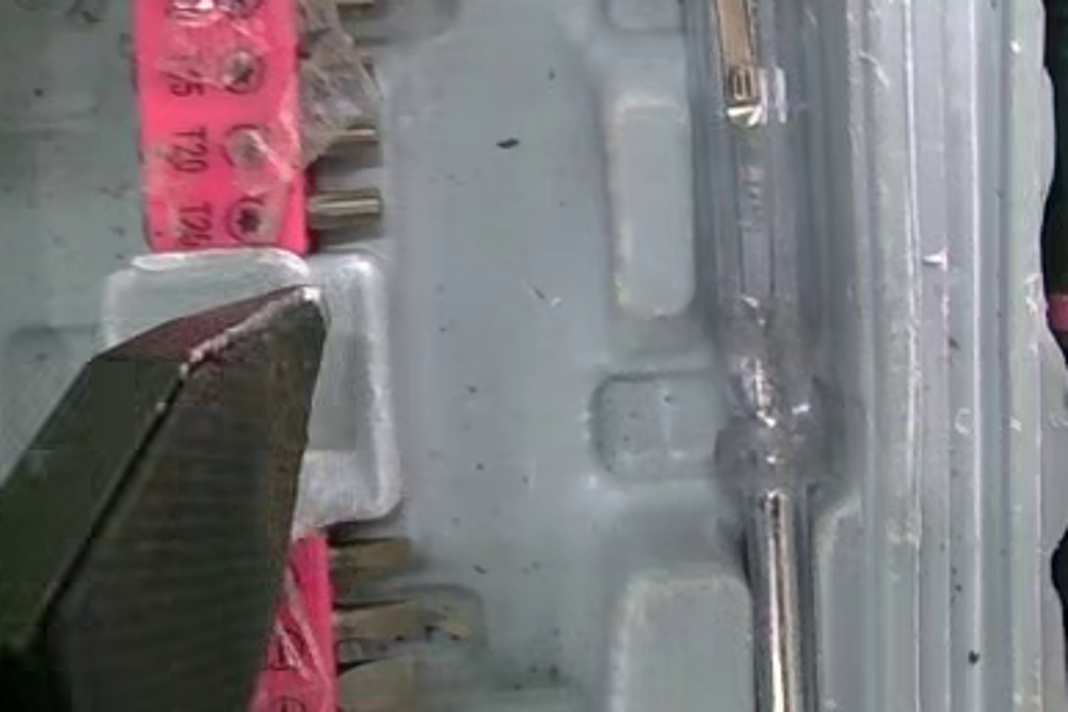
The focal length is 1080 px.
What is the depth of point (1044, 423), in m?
0.122
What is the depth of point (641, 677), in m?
0.122
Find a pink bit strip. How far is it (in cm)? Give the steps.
Location: (233, 12)
Edges: (133, 32), (296, 23)
Size in the image = sqrt((296 - 133)^2 + (32 - 23)^2) = 163 px
Actual size: about 1.7 cm
Distance = focal length * actual size / size in the image = 1080 * 1.7 / 163 = 11.3 cm
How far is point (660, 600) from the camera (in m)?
0.122
